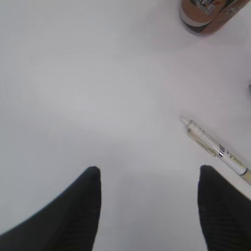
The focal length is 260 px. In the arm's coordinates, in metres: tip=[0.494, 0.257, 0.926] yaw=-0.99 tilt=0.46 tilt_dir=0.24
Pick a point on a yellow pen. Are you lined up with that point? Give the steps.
Yellow pen: pixel (229, 162)
Going straight down, the gripper lands at: (123, 155)
Gap right in the picture ≈ 0.119 m
Gap up in the picture ≈ -0.008 m
Picture right, in the arm's axes = (cos(yaw), sin(yaw)) = (cos(-0.99), sin(-0.99)) = (0.549, -0.836)
Picture up, in the arm's axes = (-sin(yaw), cos(yaw)) = (0.836, 0.549)
Move = gap right · picture right + gap up · picture up = 0.119 · (0.549, -0.836) + (-0.008) · (0.836, 0.549) = (0.059, -0.104) m
New position = tip + move = (0.494, 0.257) + (0.059, -0.104) = (0.553, 0.153) m
Length of the move = √(0.059² + (-0.104)²) = 0.120 m
Lined up (within 0.02 m)? 0.120 ≥ 0.02, so no
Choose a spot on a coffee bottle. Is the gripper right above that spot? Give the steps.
Coffee bottle: pixel (210, 12)
Going straight down, the gripper lands at: (123, 155)
Gap right in the picture ≈ 0.078 m
Gap up in the picture ≈ 0.140 m
Picture right, in the arm's axes = (cos(yaw), sin(yaw)) = (cos(-0.99), sin(-0.99)) = (0.549, -0.836)
Picture up, in the arm's axes = (-sin(yaw), cos(yaw)) = (0.836, 0.549)
Move = gap right · picture right + gap up · picture up = 0.078 · (0.549, -0.836) + 0.140 · (0.836, 0.549) = (0.160, 0.012) m
New position = tip + move = (0.494, 0.257) + (0.160, 0.012) = (0.654, 0.269) m
Length of the move = √(0.160² + 0.012²) = 0.160 m
Lined up (within 0.02 m)? 0.160 ≥ 0.02, so no
